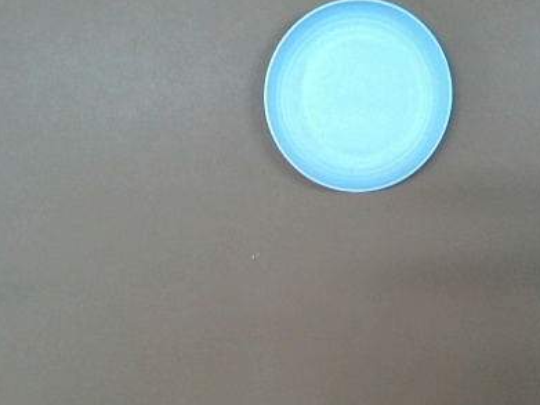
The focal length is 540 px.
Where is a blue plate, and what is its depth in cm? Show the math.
Pixel: (358, 94)
Opposite edges: (265, 85), (451, 104)
Size in the image = sqrt((451 - 265)^2 + (104 - 85)^2) = 187 px
Real size ≈ 19.9 cm
Depth = focal length * real size / size in the image = 540 * 19.9 / 187 = 57.5 cm
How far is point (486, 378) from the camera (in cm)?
66.1
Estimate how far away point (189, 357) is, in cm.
65.5
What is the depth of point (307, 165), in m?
0.585
